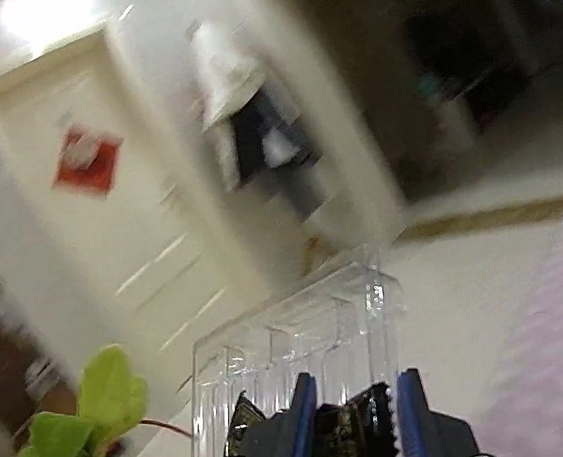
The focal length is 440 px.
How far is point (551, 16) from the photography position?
4.135 metres

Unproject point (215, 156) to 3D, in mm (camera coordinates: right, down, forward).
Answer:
(-404, -437, 2626)

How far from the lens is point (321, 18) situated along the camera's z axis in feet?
9.912

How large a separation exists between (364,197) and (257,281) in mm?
828

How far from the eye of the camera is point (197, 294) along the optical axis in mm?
2682

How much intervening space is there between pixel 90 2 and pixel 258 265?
1.973 m

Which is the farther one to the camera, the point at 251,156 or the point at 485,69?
the point at 485,69

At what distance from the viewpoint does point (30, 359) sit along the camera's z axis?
11.114ft

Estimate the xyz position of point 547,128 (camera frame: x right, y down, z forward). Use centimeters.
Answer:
(215.2, -89.7, 309.6)

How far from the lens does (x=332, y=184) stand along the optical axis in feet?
7.809

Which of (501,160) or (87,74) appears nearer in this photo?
(87,74)

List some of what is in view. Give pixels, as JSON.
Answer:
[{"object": "clear plastic tray", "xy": [294, 348]}]

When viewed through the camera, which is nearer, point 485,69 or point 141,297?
point 141,297

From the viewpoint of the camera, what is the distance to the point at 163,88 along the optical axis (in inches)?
97.15

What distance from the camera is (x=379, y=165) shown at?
8.815ft

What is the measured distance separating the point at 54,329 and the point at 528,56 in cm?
562.3

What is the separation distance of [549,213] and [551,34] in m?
3.853

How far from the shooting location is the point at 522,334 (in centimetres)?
28.2
